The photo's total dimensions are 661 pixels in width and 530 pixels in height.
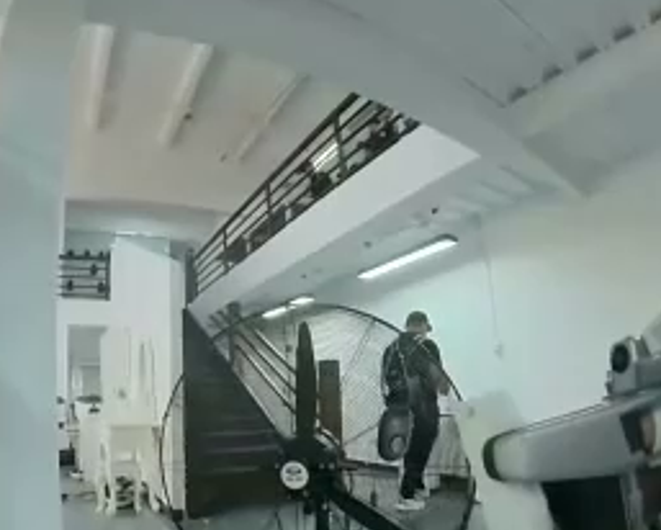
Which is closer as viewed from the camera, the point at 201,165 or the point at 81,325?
the point at 81,325

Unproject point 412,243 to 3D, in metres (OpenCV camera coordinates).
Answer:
(0.822, -0.226, 4.154)

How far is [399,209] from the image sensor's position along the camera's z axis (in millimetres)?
3298

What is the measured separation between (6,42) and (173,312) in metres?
2.152

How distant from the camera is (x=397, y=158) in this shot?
10.298ft

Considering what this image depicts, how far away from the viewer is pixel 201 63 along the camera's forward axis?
4836 millimetres

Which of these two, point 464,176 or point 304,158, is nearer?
point 464,176

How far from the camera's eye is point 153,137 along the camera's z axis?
18.527 ft

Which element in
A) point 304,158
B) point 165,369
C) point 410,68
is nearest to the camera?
point 410,68

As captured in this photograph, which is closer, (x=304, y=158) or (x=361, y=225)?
(x=361, y=225)

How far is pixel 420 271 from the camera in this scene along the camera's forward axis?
430.4 cm

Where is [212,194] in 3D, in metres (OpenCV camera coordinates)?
(-1.741, -1.136, 5.906)

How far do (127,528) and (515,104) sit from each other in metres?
3.735

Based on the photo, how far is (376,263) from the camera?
14.228 feet

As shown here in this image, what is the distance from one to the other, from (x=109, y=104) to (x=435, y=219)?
464.6 cm

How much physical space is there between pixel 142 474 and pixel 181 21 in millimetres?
2928

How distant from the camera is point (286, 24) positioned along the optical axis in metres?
1.601

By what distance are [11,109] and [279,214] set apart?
3.782 meters

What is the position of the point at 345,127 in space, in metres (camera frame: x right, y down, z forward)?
(0.180, -1.327, 3.957)

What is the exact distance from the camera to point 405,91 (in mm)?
1977

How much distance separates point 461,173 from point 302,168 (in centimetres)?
197.6

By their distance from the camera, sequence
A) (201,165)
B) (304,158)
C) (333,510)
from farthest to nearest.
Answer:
(201,165) → (304,158) → (333,510)

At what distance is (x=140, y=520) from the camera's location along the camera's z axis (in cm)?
218.4
